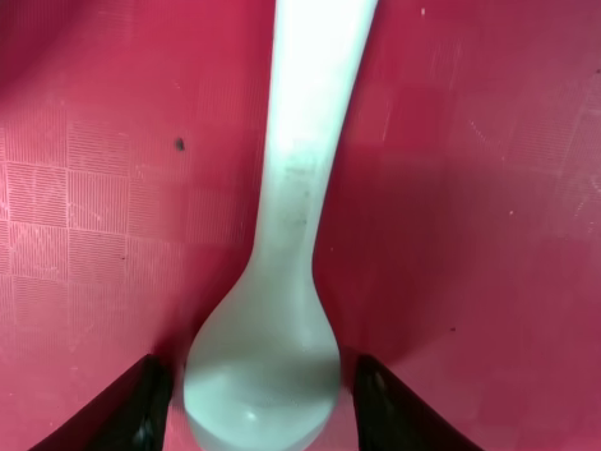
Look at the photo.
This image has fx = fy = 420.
Q: For the gripper to line up with the spoon located at 263,369, what vertical move in the gripper's frame is needed?
A: Up 0.2 inches.
Q: If I'm looking through this camera, how far away is the spoon located at 263,369?
A) 1.9 inches
B) 3.5 inches
A: B
